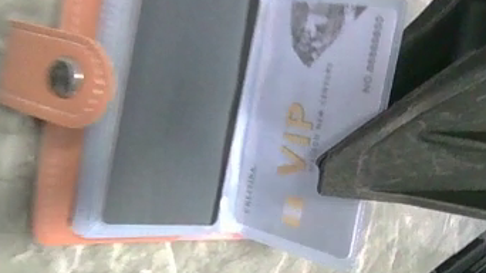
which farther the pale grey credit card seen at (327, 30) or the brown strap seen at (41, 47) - The pale grey credit card.
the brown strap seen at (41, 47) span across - 2.1 cm.
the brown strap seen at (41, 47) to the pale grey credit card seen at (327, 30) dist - 10.1 cm.
